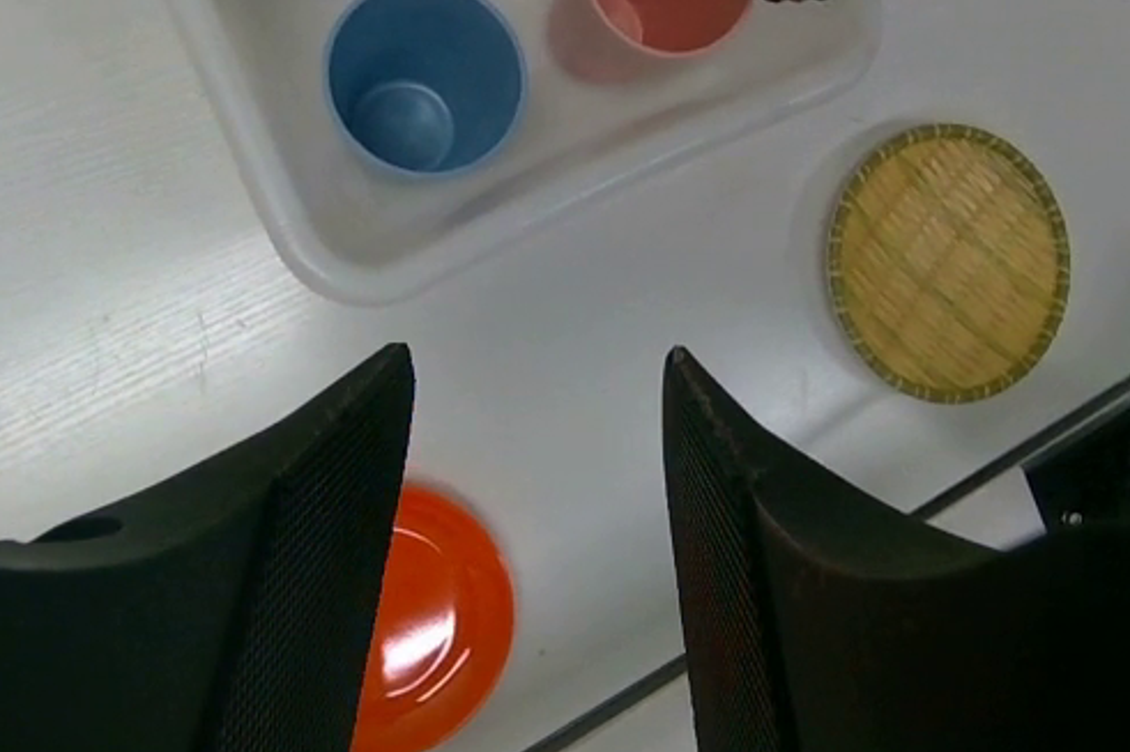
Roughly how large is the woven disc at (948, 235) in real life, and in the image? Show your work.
Real size ≈ 17.7 cm
Edges: (948, 125), (948, 401)
Size in pixels = 401 - 125 = 276 px
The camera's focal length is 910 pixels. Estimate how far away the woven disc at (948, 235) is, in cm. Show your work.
Distance from the camera = focal length × real size / size in pixels = 910 × 17.7 / 276 = 58.4 cm
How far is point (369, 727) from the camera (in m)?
0.488
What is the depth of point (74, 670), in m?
0.054
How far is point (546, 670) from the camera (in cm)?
52.5
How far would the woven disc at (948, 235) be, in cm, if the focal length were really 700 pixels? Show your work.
Distance from the camera = focal length × real size / size in pixels = 700 × 17.7 / 276 = 44.9 cm
